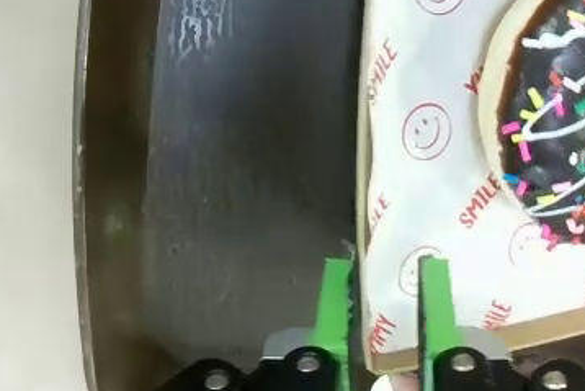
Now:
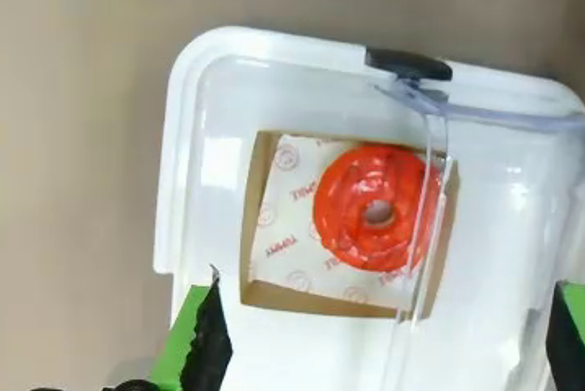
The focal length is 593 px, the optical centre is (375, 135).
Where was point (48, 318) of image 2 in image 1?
out of view
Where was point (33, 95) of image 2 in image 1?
out of view
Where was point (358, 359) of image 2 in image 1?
hidden
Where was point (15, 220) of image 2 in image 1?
out of view
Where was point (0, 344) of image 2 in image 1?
out of view
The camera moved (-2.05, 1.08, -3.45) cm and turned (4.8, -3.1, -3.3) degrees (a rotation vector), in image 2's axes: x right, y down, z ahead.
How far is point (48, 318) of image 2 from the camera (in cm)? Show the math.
Same point in image 1: out of view, so can't triangulate
Estimated depth ~ 42.2 cm
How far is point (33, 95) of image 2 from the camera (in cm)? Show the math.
Same point in image 1: out of view, so can't triangulate
Estimated depth ~ 38.7 cm
